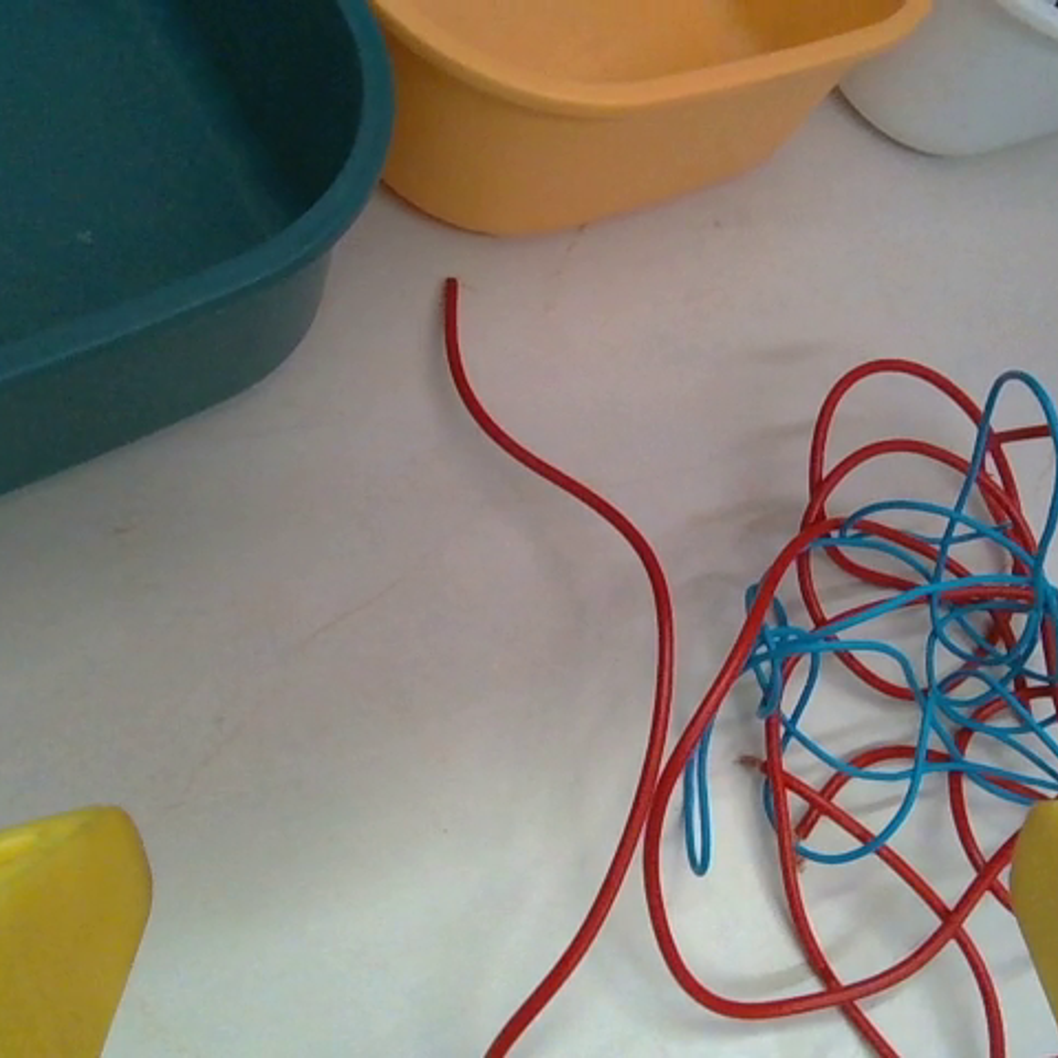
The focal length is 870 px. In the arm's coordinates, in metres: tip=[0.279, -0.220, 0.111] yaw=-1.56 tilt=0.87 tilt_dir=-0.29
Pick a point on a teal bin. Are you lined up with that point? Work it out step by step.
Teal bin: pixel (78, 221)
Spot straight below the gripper: (428, 859)
Offset right in the picture ≈ -0.088 m
Offset up in the picture ≈ 0.136 m
Picture right, in the arm's axes = (cos(yaw), sin(yaw)) = (cos(-1.56), sin(-1.56)) = (0.011, -1.000)
Picture up, in the arm's axes = (-sin(yaw), cos(yaw)) = (1.000, 0.011)
Move = offset right × picture right + offset up × picture up = -0.088 × (0.011, -1.000) + 0.136 × (1.000, 0.011) = (0.135, 0.089) m
Target = tip + move = (0.279, -0.220) + (0.135, 0.089) = (0.414, -0.131) m
Length of the move = √(0.135² + 0.089²) = 0.162 m
Lined up (within 0.02 m)? 0.162 ≥ 0.02, so no
